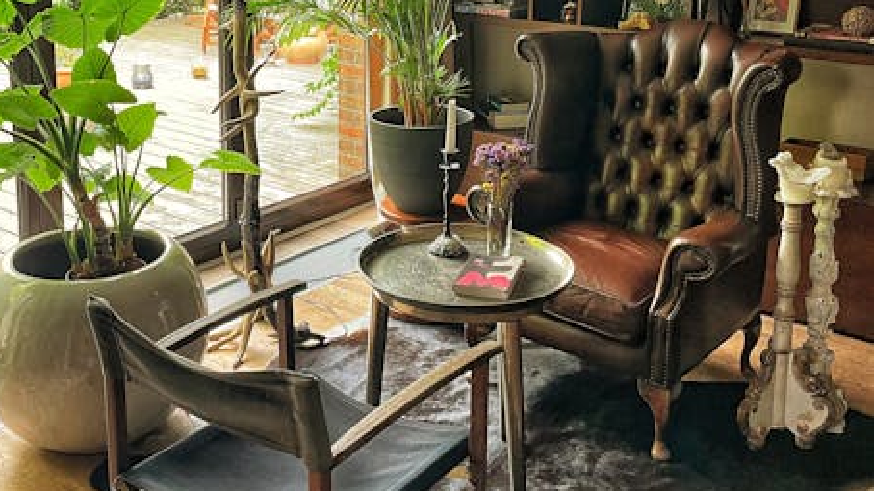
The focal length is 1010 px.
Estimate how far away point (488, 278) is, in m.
2.354
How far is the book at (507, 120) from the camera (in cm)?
435.5
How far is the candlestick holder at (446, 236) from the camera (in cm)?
254.5
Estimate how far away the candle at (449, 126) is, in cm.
249.9
